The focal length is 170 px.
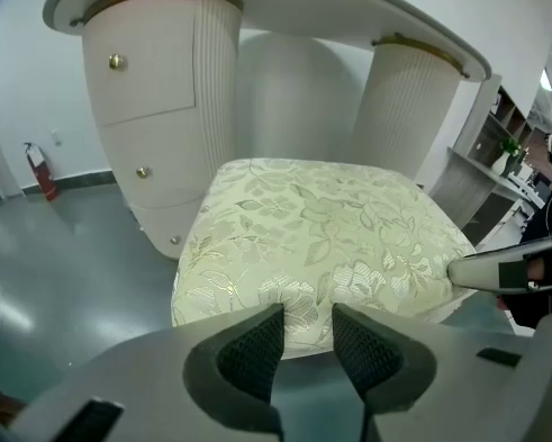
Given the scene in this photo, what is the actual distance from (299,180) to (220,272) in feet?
0.39

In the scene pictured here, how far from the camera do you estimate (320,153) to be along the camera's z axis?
0.82 m

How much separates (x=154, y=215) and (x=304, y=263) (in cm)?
46.2

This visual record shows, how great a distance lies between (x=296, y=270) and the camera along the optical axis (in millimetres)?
115

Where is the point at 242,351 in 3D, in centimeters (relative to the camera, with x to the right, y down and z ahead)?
(-1.7, 5.9, 6.7)

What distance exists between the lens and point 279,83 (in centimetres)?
59.5

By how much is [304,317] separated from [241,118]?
0.81 metres

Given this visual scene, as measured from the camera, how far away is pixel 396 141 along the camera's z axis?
1.232ft

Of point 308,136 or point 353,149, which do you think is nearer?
point 353,149

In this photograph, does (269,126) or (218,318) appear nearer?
(218,318)

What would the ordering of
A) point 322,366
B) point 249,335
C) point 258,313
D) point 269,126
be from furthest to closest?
1. point 269,126
2. point 322,366
3. point 258,313
4. point 249,335

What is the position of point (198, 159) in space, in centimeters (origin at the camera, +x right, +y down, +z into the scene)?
(-18.4, -14.2, 37.9)

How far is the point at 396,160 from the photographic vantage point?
1.338ft

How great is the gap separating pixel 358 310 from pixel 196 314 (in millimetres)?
113

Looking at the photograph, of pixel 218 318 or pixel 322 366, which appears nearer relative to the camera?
pixel 218 318

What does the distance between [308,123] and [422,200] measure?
2.252 ft

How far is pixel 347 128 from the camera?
2.368 ft

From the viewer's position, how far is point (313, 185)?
0.575 feet

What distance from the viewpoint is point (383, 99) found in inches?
13.39

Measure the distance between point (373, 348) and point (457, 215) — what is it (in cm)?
129.8

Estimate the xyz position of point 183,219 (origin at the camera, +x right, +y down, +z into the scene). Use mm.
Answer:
(-257, -3, 460)

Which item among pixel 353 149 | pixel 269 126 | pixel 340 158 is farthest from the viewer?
pixel 340 158

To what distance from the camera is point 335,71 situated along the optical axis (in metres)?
0.54
